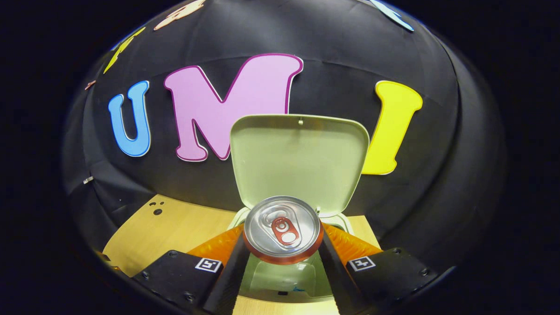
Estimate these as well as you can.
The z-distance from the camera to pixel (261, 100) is 29 centimetres.
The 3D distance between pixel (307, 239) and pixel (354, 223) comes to 56 centimetres.
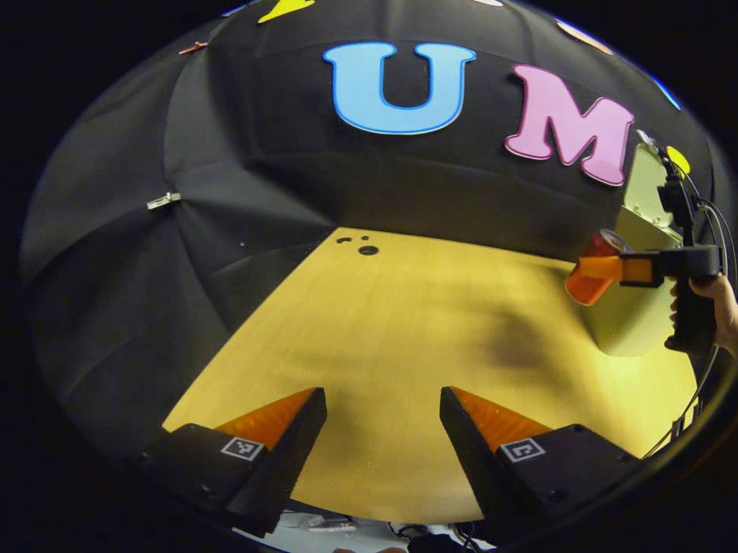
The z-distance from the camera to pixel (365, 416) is 26 centimetres.
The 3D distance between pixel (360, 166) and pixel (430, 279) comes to 36 centimetres.
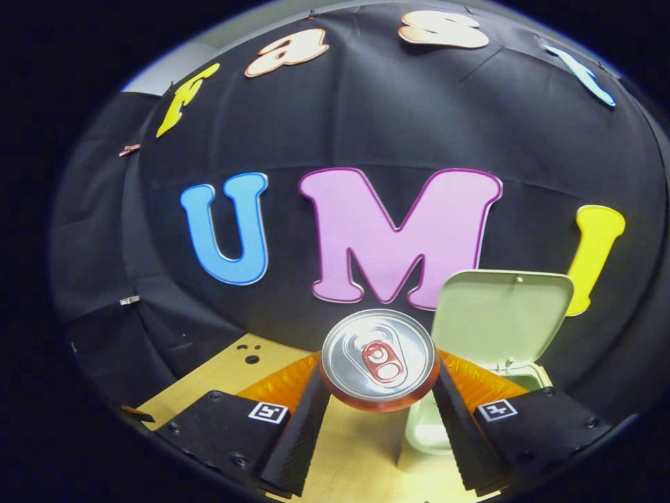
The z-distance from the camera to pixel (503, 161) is 25 centimetres.
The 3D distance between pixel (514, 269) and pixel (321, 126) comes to 45 centimetres.
